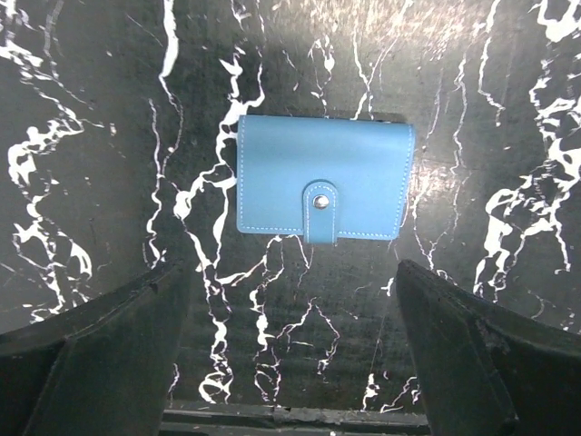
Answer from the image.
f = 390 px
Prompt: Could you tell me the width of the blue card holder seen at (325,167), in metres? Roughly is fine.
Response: Around 0.10 m across.

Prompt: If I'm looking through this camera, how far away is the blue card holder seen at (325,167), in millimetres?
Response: It's roughly 235 mm from the lens.

